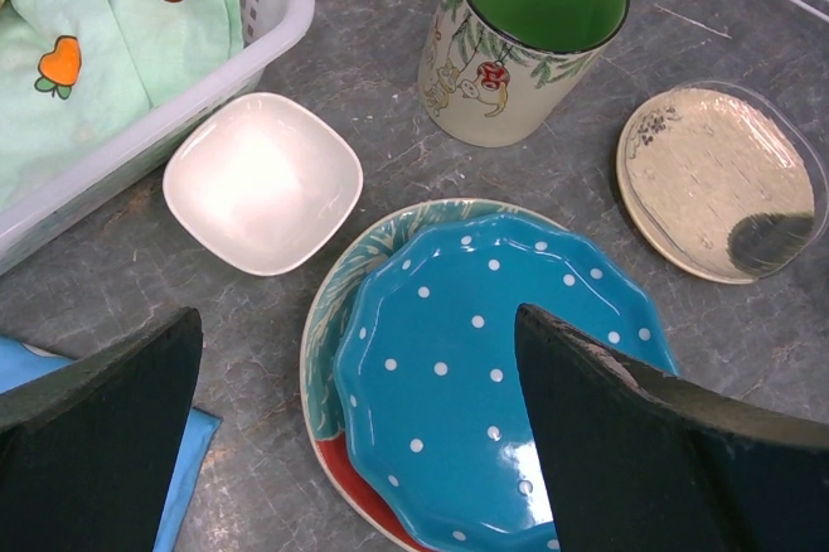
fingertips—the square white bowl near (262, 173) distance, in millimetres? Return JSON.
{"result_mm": 214}
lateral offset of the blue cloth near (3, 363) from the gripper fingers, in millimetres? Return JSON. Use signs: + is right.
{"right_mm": -199}
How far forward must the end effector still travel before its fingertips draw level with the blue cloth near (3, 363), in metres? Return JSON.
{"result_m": 0.064}
